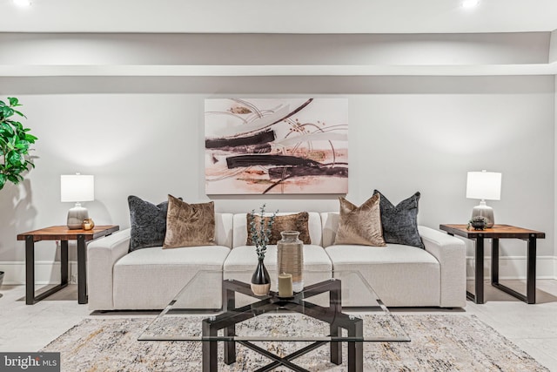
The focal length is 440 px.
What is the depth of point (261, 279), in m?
2.37
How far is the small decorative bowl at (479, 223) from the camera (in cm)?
377.1
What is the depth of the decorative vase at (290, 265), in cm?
241.4
